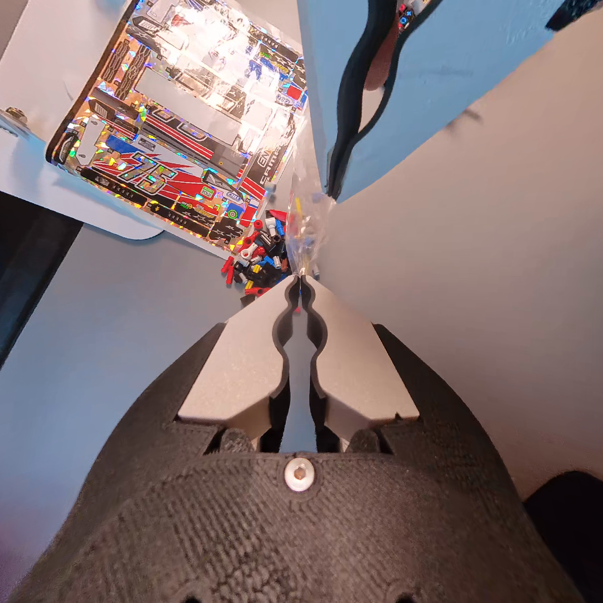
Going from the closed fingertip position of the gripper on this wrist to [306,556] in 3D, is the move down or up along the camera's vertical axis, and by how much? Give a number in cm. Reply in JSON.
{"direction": "down", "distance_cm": 5.5}

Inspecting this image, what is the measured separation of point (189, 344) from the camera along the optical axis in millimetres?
213

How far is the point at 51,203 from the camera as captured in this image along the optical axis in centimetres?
20.4

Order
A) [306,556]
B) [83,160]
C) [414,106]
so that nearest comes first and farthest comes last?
[306,556] < [414,106] < [83,160]

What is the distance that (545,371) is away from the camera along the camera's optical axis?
0.24 meters

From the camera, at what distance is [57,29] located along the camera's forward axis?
0.676 feet

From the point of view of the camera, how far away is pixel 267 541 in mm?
42

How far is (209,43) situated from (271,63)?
0.173 ft

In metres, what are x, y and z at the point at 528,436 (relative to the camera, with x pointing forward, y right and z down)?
(0.234, 0.210, 0.125)

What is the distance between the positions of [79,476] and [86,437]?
31 mm

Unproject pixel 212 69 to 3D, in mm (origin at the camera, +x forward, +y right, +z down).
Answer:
(215, -75, -197)

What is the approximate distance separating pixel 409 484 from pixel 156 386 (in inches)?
2.64

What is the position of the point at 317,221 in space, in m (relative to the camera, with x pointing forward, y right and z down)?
(0.147, 0.009, -0.047)

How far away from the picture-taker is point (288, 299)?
0.367 feet

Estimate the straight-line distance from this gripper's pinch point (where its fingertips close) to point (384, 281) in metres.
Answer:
0.11

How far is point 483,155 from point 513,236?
0.08 meters

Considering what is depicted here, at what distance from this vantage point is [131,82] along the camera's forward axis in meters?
0.20

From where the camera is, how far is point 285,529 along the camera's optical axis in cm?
4.3

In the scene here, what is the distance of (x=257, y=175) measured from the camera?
0.22 meters

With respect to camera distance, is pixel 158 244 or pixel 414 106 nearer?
pixel 414 106

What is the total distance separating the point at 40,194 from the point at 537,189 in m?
0.44

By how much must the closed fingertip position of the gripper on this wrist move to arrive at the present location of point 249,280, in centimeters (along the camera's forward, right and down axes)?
(5.9, -4.3, -0.3)

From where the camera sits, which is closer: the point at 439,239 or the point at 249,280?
the point at 249,280

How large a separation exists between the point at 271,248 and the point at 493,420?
25.3 centimetres

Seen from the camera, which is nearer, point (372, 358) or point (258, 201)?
point (372, 358)

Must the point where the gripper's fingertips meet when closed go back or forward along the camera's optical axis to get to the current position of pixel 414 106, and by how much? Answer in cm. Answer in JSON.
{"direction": "back", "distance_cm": 8.9}

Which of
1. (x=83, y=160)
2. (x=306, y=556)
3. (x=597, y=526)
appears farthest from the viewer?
(x=597, y=526)
